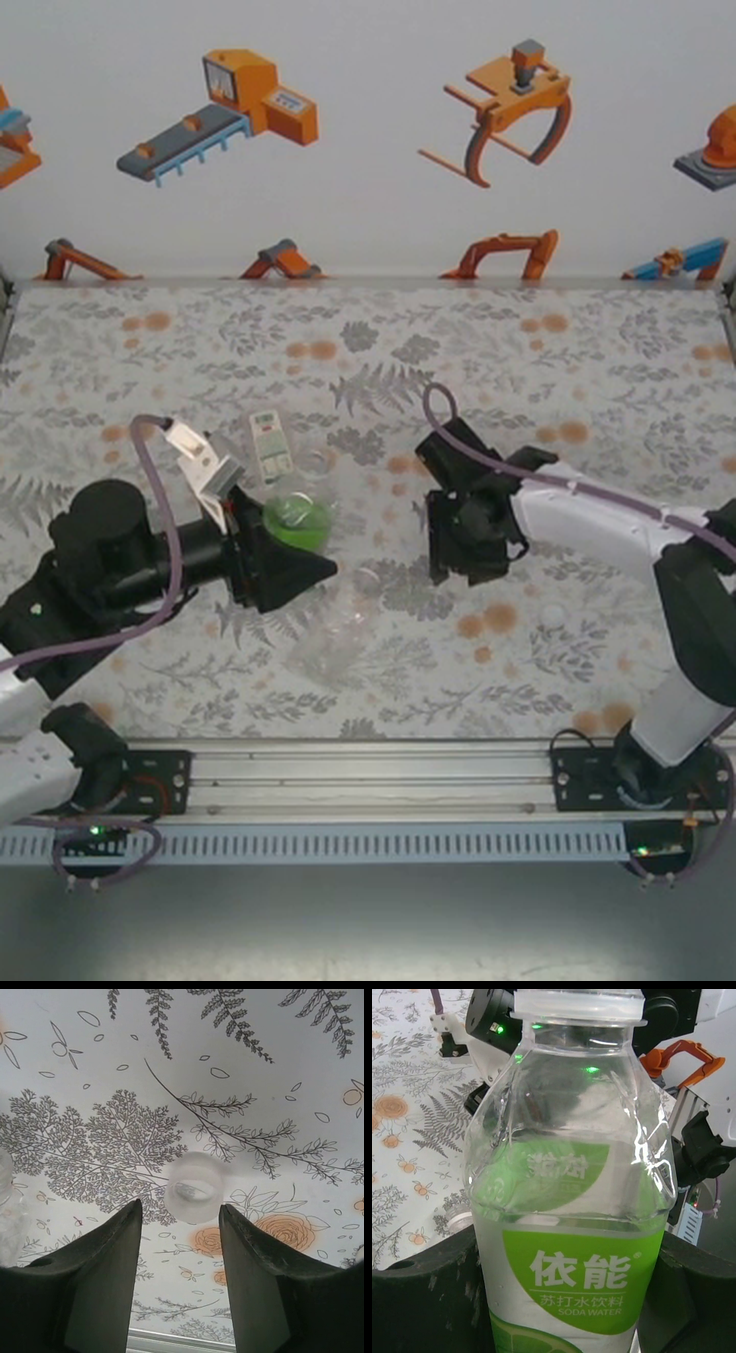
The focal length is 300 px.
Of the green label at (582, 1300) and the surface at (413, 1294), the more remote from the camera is the green label at (582, 1300).
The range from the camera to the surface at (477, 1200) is 2.9 inches.
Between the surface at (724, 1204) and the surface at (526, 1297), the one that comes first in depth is the surface at (526, 1297).
